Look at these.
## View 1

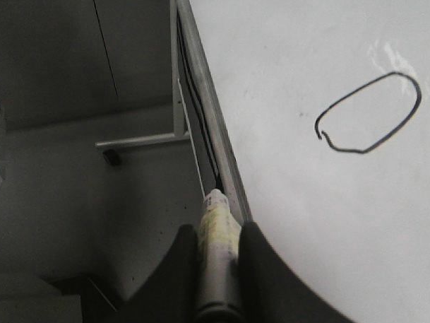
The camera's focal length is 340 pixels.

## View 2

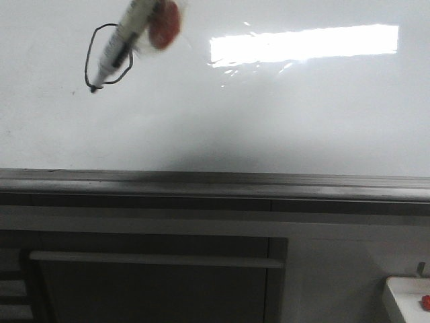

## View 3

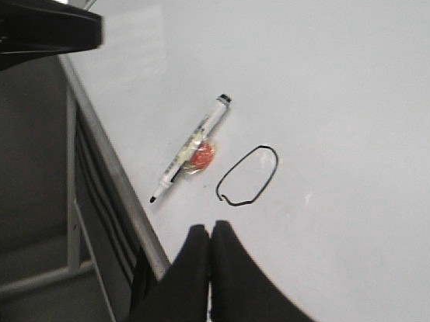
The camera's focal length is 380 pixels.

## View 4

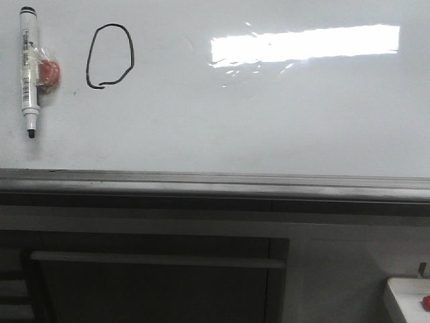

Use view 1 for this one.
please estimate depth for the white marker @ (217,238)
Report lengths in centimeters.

12 centimeters

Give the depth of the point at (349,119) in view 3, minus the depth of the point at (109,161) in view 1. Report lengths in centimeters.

-101 centimeters

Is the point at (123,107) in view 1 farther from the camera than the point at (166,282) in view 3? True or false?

True

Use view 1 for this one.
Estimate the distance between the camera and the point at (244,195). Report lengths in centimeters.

30 centimeters

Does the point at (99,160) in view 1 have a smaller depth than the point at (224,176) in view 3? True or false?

False

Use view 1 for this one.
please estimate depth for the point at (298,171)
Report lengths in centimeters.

26 centimeters

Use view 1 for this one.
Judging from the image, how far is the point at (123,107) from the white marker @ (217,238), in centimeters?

134 centimeters

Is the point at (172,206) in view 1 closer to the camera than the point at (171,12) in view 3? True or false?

False

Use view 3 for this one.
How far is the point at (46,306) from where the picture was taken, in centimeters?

128 centimeters

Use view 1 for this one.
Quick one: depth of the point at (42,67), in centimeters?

114 centimeters

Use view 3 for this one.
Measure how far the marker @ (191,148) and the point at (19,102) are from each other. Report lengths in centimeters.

79 centimeters

